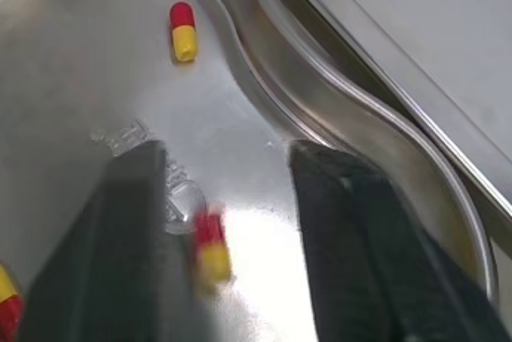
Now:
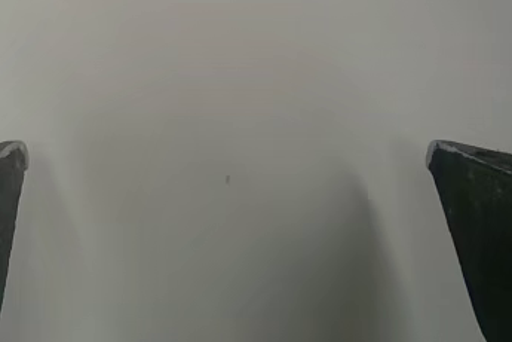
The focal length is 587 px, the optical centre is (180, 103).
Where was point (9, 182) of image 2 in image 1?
on the gripper
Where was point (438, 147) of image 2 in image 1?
on the gripper
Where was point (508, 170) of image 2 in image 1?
on the gripper
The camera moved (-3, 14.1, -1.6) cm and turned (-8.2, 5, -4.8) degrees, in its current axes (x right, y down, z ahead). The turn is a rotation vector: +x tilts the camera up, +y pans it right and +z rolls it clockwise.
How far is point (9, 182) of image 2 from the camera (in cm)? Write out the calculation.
Match in image 1: it moves with the camera, so can't triangulate
Depth: about 9.0 cm
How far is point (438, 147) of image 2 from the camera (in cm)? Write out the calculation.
Match in image 1: it moves with the camera, so can't triangulate
Depth: about 9.6 cm
